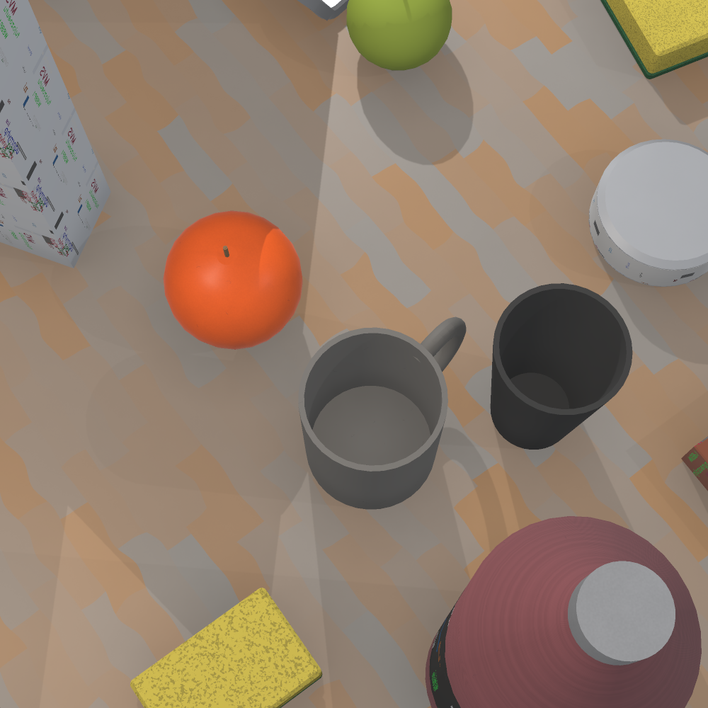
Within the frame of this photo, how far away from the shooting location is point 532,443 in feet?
2.24

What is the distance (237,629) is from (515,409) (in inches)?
7.39

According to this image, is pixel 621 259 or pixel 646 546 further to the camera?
pixel 621 259

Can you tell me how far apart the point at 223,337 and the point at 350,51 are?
229mm

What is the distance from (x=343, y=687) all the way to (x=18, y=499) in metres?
0.21

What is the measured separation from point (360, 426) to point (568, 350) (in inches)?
5.02

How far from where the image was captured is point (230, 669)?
638mm

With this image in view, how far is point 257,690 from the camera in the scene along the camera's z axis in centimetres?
63.5

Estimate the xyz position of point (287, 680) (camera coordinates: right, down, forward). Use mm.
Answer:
(-35, 171, 636)

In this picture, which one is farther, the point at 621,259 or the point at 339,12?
the point at 339,12

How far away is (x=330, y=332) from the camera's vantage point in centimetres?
72.6

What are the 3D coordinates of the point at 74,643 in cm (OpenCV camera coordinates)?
(-15.4, 16.0, 66.9)

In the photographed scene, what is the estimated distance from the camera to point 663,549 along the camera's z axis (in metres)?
0.69

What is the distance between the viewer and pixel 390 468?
60.1 cm

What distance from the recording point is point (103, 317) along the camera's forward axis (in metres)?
0.73

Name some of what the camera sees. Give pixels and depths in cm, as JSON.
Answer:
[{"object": "cup", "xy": [555, 362], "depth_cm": 69.3}, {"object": "bottle", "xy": [568, 624], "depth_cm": 38.2}]

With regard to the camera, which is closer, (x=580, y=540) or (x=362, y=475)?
(x=580, y=540)

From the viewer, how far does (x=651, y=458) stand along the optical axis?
701 mm
